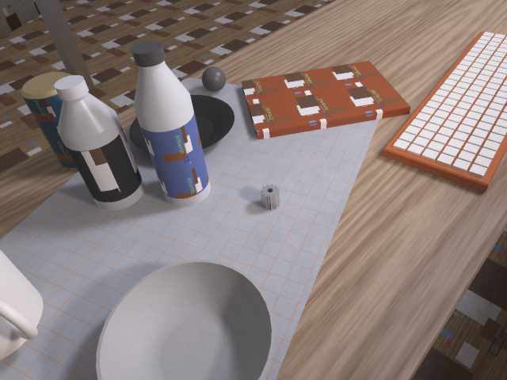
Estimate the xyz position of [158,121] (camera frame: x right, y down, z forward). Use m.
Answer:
(-0.097, -0.070, 0.385)

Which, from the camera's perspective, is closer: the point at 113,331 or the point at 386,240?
the point at 113,331

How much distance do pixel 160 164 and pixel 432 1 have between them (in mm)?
820

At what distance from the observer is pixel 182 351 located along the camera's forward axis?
338 mm

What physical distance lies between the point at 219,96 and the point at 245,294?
0.411 metres

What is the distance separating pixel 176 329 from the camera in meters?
0.353

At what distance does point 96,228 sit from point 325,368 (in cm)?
30.6

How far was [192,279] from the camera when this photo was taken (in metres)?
0.366

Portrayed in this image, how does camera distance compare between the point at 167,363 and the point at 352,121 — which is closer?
the point at 167,363

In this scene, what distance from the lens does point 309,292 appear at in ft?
1.227

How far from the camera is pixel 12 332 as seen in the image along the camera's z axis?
34.4 centimetres

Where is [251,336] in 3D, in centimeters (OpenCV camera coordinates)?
(-0.2, 12.9, 33.2)

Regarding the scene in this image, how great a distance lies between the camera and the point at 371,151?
0.522m

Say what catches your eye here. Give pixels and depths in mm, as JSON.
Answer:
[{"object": "book", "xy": [320, 99], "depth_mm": 604}]

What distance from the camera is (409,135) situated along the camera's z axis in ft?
1.682

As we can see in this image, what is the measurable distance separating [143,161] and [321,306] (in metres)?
0.327

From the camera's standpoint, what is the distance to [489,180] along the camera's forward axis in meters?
0.445

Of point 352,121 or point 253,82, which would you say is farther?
point 253,82
